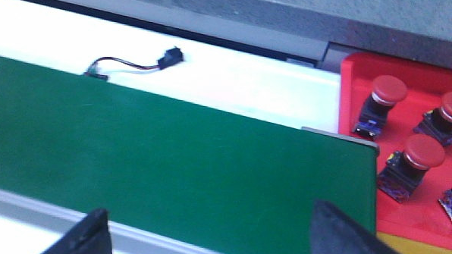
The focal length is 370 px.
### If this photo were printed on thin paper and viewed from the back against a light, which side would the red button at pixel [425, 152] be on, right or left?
left

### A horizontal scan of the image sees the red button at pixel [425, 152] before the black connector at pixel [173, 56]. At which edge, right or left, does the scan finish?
left

